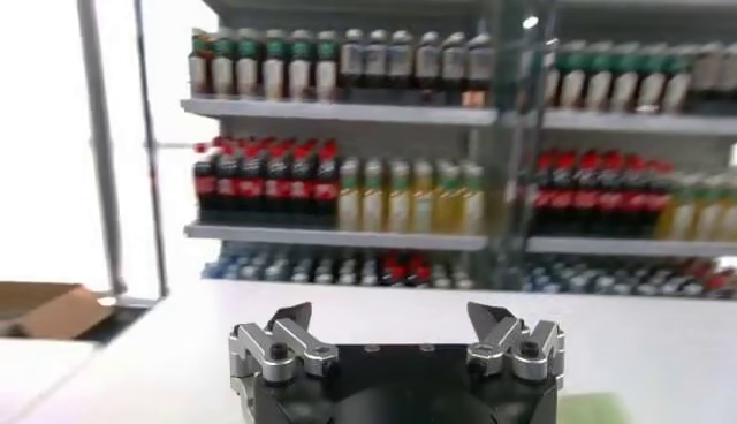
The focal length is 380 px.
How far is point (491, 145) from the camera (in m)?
1.095
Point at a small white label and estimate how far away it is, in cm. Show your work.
Pixel: (247, 70)
Edges: (247, 58), (247, 96)
Span in pixels = 96 - 58 = 38 px
Real span ~ 10.2 cm
Distance = focal length * real span / span in pixels = 380 * 10.2 / 38 = 102.0 cm
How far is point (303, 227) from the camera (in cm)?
113.2
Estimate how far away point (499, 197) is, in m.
1.044
